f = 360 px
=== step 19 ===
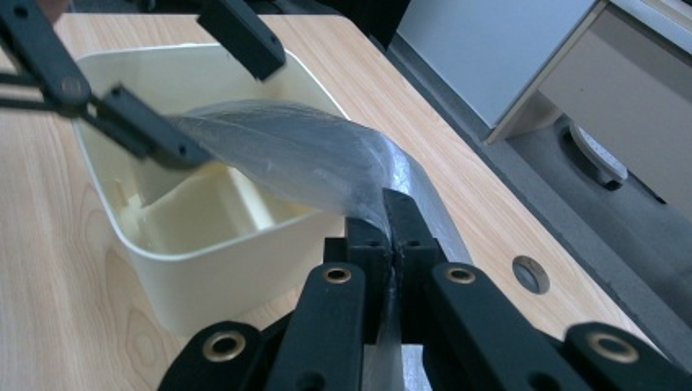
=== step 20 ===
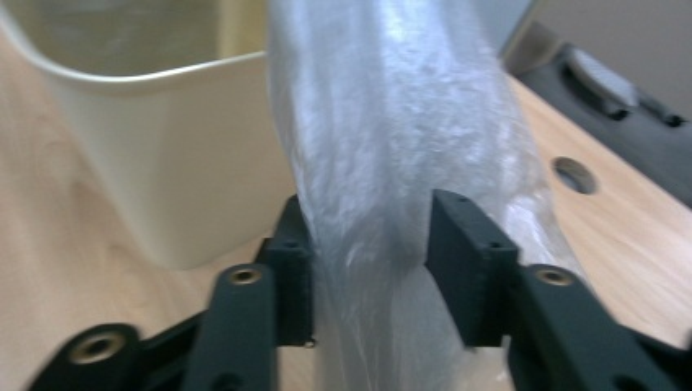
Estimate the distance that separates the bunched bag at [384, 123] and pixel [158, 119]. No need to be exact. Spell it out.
seven centimetres

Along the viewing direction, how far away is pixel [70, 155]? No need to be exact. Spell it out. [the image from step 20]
twenty-four centimetres

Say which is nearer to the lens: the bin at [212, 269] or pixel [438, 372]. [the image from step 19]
pixel [438, 372]

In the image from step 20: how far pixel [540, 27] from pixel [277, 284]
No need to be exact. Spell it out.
one hundred seventy-two centimetres

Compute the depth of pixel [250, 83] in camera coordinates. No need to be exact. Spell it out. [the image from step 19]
twenty-nine centimetres

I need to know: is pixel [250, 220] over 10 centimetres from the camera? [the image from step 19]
yes

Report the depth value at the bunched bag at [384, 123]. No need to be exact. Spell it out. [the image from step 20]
ten centimetres

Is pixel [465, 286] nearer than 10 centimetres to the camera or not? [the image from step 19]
yes

